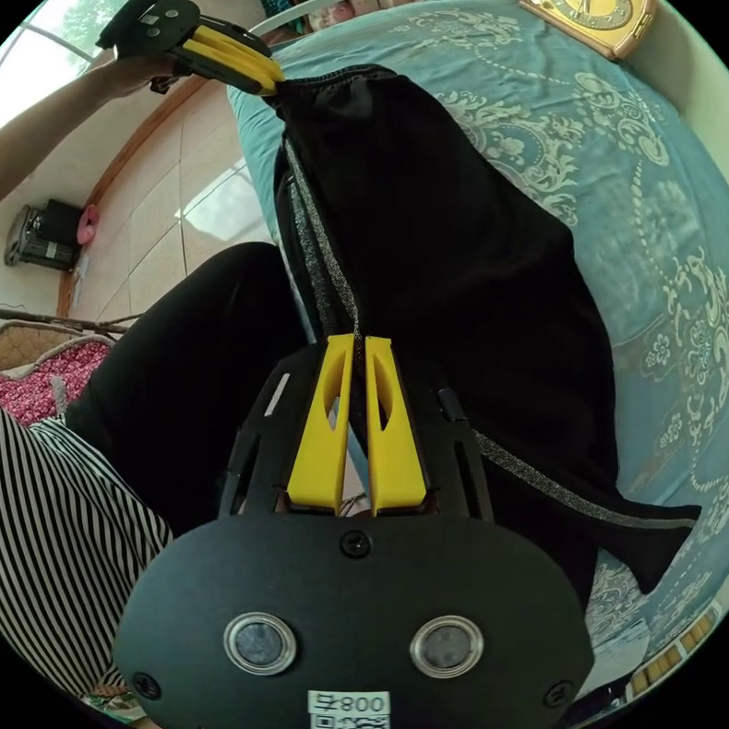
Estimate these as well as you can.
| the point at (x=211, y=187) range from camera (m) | 1.35 |
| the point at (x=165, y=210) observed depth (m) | 1.49 |
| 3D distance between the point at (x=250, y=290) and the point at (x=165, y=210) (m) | 2.14 |
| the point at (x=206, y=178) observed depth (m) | 1.38 |
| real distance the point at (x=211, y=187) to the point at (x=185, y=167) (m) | 0.63 |
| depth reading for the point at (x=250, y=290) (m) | 0.35 |
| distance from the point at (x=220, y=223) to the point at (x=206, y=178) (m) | 0.55 |
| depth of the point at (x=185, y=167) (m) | 1.47 |
